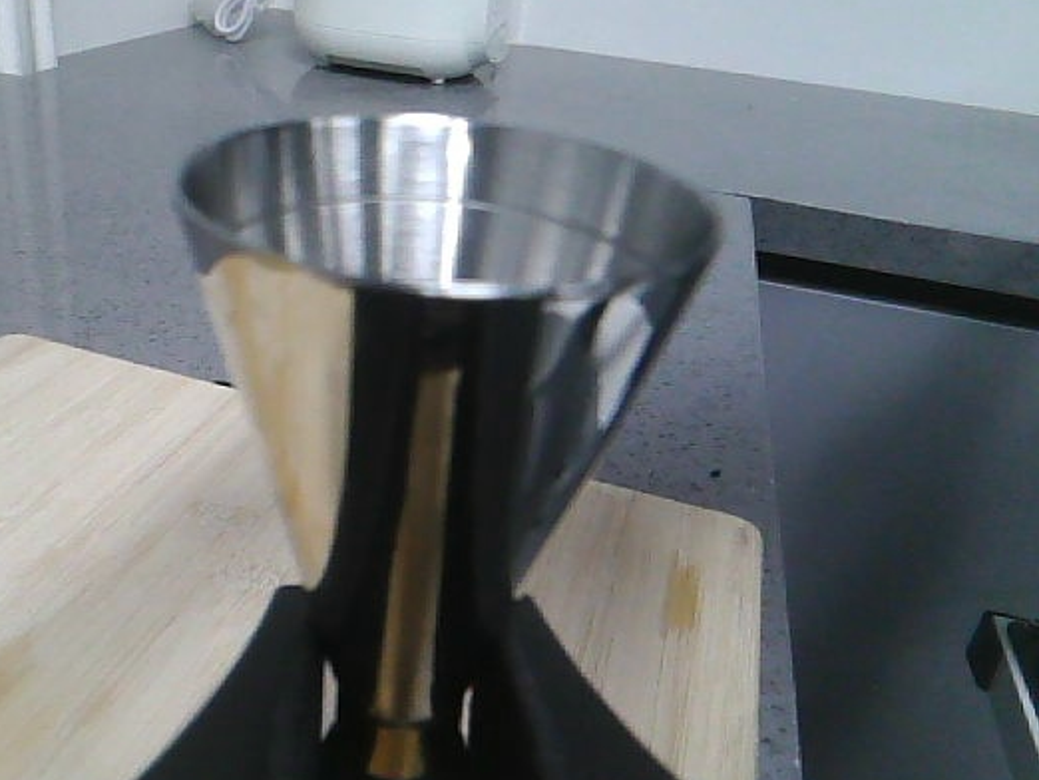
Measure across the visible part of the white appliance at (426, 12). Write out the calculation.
Physical span ≈ 21.4 cm
Endpoints: (295, 12), (508, 12)
Span in pixels = 508 - 295 = 213 px
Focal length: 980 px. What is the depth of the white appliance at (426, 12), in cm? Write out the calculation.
Depth = focal length · physical span / span in pixels = 980 · 21.4 / 213 = 98.5 cm
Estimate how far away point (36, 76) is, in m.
0.839
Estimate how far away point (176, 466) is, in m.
0.307
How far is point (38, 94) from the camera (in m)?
0.783
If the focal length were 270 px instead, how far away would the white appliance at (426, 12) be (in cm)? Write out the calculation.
Depth = focal length · physical span / span in pixels = 270 · 21.4 / 213 = 27.1 cm
